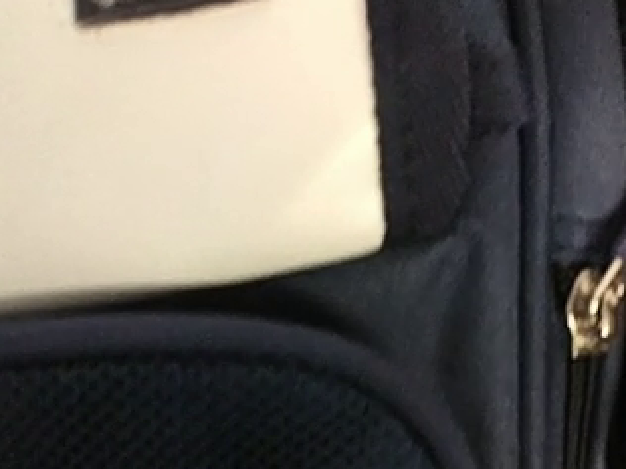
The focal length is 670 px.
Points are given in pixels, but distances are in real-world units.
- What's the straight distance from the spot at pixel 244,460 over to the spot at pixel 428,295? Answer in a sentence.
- In the real scene, the spot at pixel 244,460 and the spot at pixel 428,295 are separated by 3.3 cm, point to point.
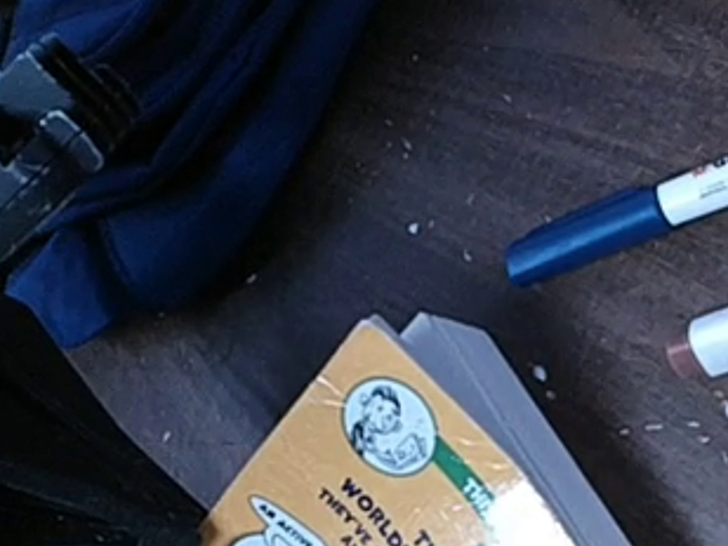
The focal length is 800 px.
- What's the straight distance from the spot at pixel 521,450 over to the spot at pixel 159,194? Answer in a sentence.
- In the real scene, the spot at pixel 521,450 and the spot at pixel 159,194 are separated by 16.2 cm, point to point.
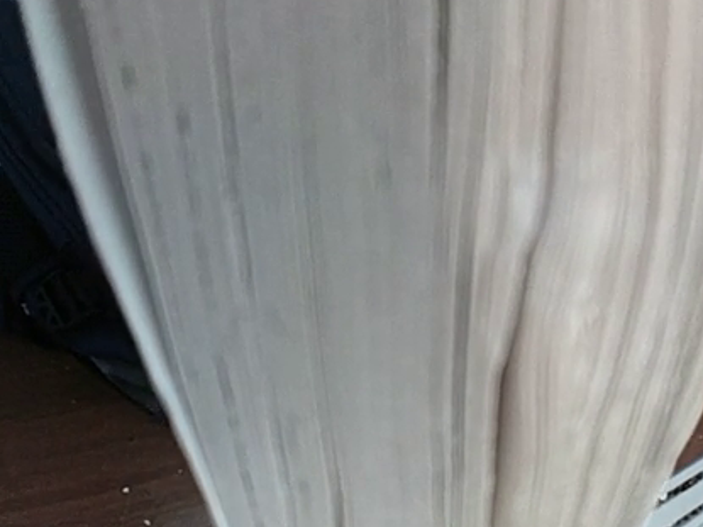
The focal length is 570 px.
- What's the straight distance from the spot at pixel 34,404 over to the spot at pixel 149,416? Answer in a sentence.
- In the real scene, the spot at pixel 34,404 and the spot at pixel 149,416 are separated by 7.1 cm, point to point.
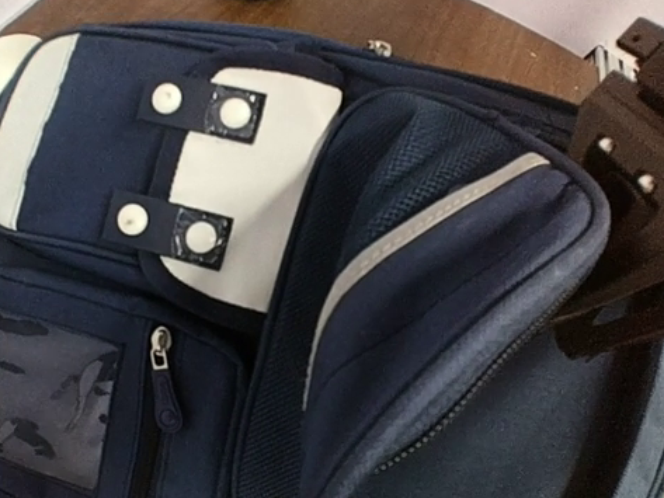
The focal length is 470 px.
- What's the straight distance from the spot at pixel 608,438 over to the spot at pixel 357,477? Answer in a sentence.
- In the real scene, the spot at pixel 608,438 and the spot at pixel 357,477 are separated by 16.3 cm, point to point.
